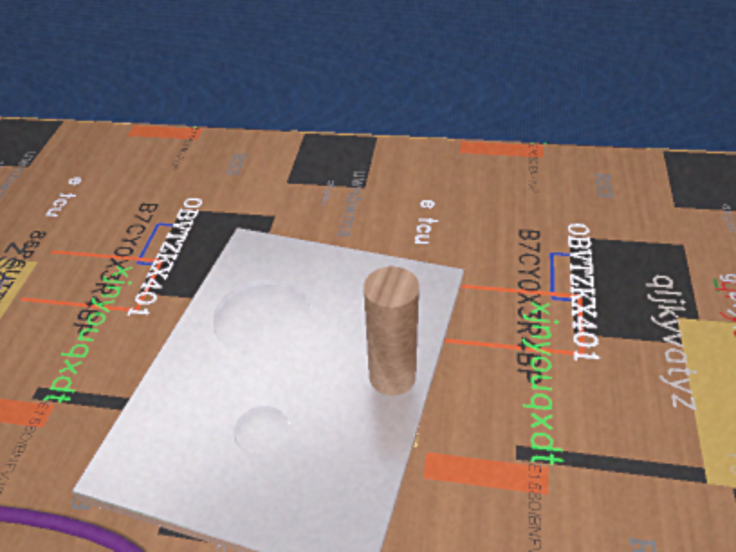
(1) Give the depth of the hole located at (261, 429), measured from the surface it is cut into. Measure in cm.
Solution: 0.3
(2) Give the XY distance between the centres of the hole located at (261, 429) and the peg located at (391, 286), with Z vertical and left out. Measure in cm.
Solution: 5.9
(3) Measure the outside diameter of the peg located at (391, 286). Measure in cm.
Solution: 2.0
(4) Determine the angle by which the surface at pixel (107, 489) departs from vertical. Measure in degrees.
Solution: 89
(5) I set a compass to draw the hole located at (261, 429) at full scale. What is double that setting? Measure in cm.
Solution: 2.3
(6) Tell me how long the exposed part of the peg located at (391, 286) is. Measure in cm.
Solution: 5.6
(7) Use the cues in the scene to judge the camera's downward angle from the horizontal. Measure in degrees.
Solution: 46
